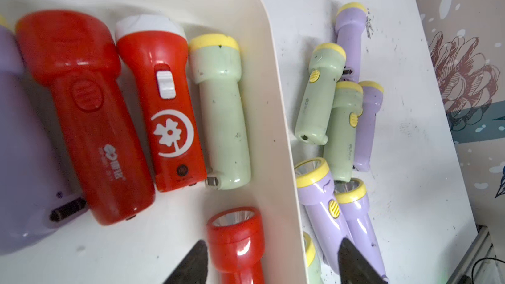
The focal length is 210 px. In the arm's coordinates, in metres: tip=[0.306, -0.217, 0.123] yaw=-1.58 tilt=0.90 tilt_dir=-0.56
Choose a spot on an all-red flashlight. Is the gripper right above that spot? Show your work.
All-red flashlight: at (235, 228)
Spot straight below the gripper: (215, 224)
Gap right in the picture ~ 0.010 m
Gap up in the picture ~ -0.002 m
Picture right, in the arm's axes = (cos(yaw), sin(yaw)) = (cos(-1.58), sin(-1.58)) = (-0.009, -1.000)
Picture up, in the arm's axes = (-sin(yaw), cos(yaw)) = (1.000, -0.009)
Move = gap right * picture right + gap up * picture up = 0.010 * (-0.009, -1.000) + (-0.002) * (1.000, -0.009) = (-0.002, -0.010) m
Goal = tip + move = (0.306, -0.217) + (-0.002, -0.010) = (0.304, -0.227) m
Distance to move = sqrt((-0.002)**2 + (-0.010)**2) = 0.010 m
Lined up (within 0.02 m)? 0.010 < 0.02, so yes
